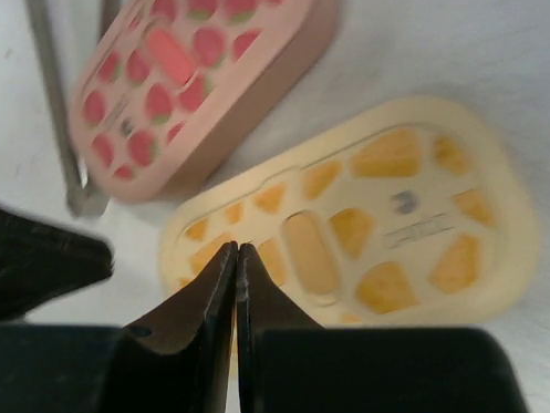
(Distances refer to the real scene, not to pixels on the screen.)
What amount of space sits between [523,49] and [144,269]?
274 millimetres

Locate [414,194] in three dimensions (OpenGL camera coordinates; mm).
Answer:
(60, 5, -190)

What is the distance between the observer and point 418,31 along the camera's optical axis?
0.235m

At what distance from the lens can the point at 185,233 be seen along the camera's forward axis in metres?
0.244

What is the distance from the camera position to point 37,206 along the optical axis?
0.375 metres

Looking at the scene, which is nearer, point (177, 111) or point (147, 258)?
point (177, 111)

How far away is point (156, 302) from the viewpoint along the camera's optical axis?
0.318 m

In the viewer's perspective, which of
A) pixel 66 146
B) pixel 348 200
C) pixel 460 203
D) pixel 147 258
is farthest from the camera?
pixel 66 146

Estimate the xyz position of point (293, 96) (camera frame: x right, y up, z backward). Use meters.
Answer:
(0.011, 0.067, -0.267)

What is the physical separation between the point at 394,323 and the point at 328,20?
6.27 inches

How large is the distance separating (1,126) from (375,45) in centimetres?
34.8

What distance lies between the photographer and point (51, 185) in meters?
0.365

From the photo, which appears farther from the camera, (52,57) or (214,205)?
(52,57)

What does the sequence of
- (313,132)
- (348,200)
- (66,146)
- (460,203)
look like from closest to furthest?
(460,203), (348,200), (313,132), (66,146)

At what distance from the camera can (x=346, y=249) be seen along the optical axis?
203mm

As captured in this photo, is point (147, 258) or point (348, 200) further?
point (147, 258)

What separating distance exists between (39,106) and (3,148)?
0.206 feet

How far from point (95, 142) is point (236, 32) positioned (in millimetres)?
118

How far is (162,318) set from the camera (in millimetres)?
83

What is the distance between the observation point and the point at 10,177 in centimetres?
39.0

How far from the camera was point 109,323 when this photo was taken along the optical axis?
1.126ft

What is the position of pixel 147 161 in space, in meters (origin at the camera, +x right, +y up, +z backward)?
(-0.076, 0.027, -0.255)
